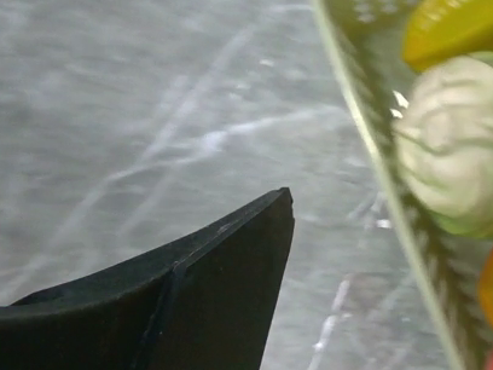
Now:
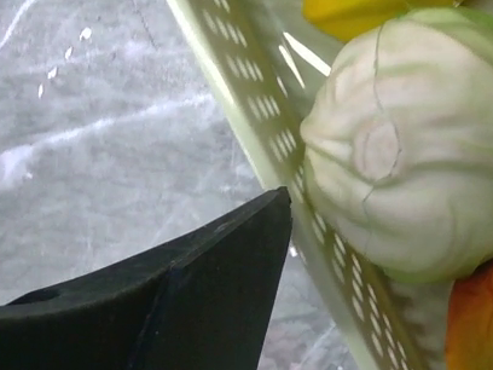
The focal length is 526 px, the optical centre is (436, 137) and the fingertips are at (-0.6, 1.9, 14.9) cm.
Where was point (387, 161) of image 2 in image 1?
[442, 135]
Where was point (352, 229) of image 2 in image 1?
[419, 186]
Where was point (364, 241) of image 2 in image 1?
[426, 193]
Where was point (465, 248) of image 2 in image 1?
out of view
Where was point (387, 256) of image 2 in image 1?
[439, 203]
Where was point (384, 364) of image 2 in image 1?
[438, 304]
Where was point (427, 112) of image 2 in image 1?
[469, 107]
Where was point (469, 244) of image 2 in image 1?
out of view
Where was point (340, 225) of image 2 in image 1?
[412, 185]
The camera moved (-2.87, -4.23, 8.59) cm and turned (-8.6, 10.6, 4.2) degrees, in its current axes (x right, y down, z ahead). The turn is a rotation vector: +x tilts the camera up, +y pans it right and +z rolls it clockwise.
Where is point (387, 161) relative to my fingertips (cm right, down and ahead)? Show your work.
Same point in image 1: (442, 135)
Lens distortion: small
Corrected for the turn = (442, 135) rotated by (8.6, -10.6, -4.2) degrees = (340, 58)
Shift in y = 58 - 161 = -103 px
Pixels from centre = 58 - 137 = -79 px
Depth = (focal length · move down - pixels from centre · move ahead) / shift = (526 · (-4.23) - (-79) · 8.59) / (-103) = (-2224.98 - (-678.61)) / (-103) = -1546.37 / (-103) = 15.0 cm
Right of the camera = (x - centre x) · depth / focal length = (387 - 436) · 15.0 / 526 = -1.4 cm
Down from the camera = (y - centre y) · depth / focal length = (161 - 137) · 15.0 / 526 = 0.7 cm
From the fingertips = (right, down, depth) - fingertips = (-1.4, 0.7, 15.0) - (-0.6, 1.9, 14.9) = (-0.8, -1.2, 0.1) cm
Would the fingertips close on that exact spot? maybe
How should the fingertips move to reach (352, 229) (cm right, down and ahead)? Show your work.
Same point in image 1: (419, 186)
Lens distortion: small
Corrected for the turn = (419, 186) rotated by (8.6, -10.6, -4.2) degrees = (321, 112)
Shift in y = 112 - 229 = -117 px
Pixels from centre = 112 - 137 = -25 px
Depth = (focal length · move down - pixels from centre · move ahead) / shift = (526 · (-4.23) - (-25) · 8.59) / (-117) = (-2224.98 - (-214.75)) / (-117) = -2010.23 / (-117) = 17.2 cm
Right of the camera = (x - centre x) · depth / focal length = (352 - 436) · 17.2 / 526 = -2.7 cm
Down from the camera = (y - centre y) · depth / focal length = (229 - 137) · 17.2 / 526 = 3.0 cm
From the fingertips = (right, down, depth) - fingertips = (-2.7, 3.0, 17.2) - (-0.6, 1.9, 14.9) = (-2.1, 1.1, 2.3) cm
Would the fingertips close on that exact spot? no
